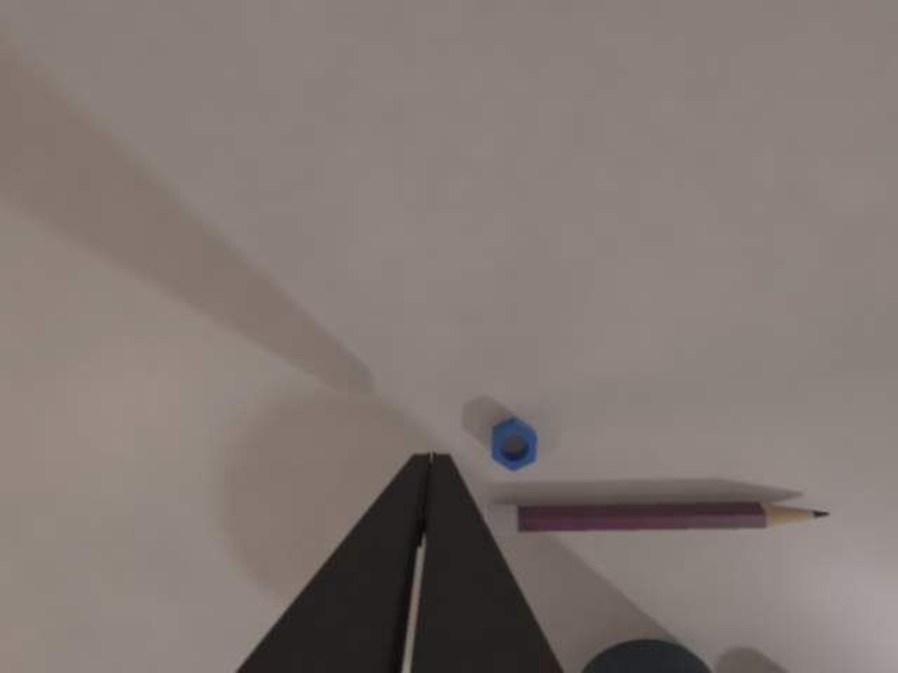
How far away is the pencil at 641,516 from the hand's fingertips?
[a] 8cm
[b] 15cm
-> a
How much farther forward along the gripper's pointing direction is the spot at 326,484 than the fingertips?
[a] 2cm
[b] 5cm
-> a
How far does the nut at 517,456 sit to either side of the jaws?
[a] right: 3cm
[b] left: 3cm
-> a
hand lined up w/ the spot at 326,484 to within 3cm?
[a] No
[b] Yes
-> a
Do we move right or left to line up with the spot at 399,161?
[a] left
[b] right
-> a
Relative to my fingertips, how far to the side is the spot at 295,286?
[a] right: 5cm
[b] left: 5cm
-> b
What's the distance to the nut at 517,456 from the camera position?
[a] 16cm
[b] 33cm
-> a
